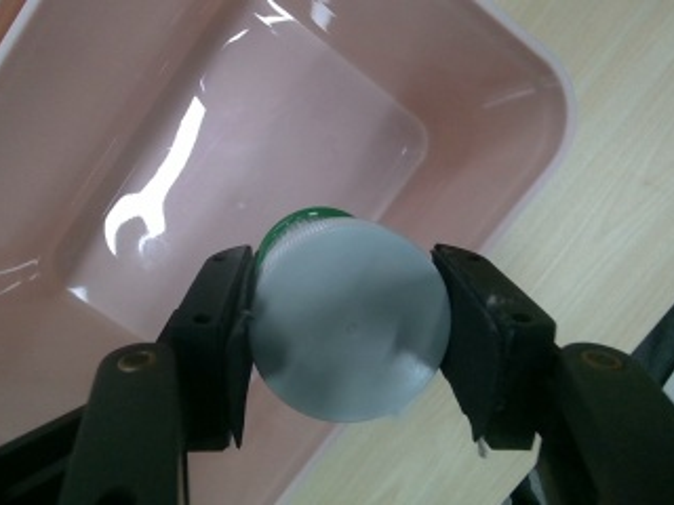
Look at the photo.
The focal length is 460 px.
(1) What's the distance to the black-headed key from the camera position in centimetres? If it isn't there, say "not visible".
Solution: not visible
(2) How far is pixel (637, 436) away from pixel (131, 104) in centimetres?
Solution: 26.2
(3) Which object has the greater depth, pixel (180, 169) or pixel (397, 335)?
Solution: pixel (180, 169)
(4) Find the small round container and give the pixel. If it isn't there, say "not visible".
Solution: (348, 316)
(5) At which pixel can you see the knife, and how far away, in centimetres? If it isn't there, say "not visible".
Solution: not visible
